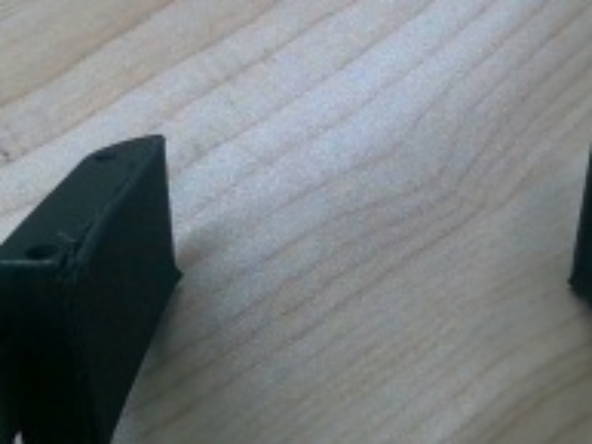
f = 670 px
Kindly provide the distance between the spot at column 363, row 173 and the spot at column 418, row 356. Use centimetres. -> 3.3 centimetres.
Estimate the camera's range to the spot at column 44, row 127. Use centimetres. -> 12.4 centimetres.
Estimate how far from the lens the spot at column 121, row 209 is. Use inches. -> 3.1 inches.
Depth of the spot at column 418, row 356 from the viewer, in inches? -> 4.1 inches.
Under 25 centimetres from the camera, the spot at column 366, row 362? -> Yes.
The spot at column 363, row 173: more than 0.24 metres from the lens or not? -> No.
